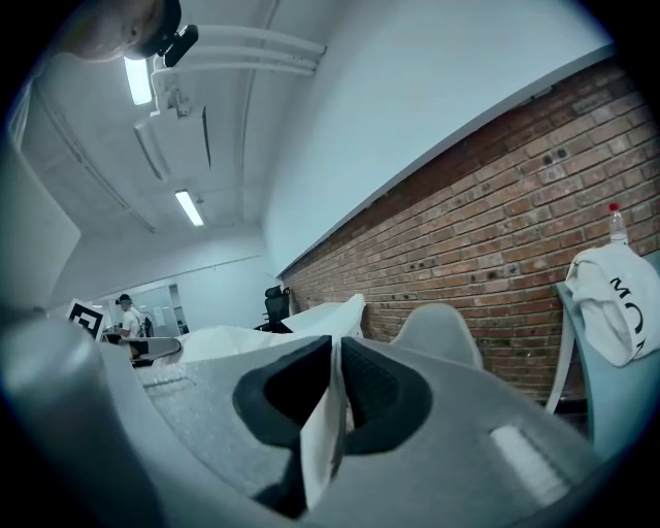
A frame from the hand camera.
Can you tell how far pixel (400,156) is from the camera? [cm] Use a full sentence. In this image, the depth of pixel (400,156) is roughly 61.6 cm.
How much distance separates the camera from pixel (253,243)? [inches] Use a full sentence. Pixel (253,243) lies at roughly 155.2 in from the camera.
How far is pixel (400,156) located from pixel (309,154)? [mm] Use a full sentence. The segment joining pixel (400,156) and pixel (309,154) has a length of 965 mm.
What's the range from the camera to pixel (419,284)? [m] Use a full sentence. The z-distance from the camera to pixel (419,284) is 0.846 m.
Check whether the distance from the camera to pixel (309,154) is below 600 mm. Nope
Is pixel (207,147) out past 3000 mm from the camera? Nope
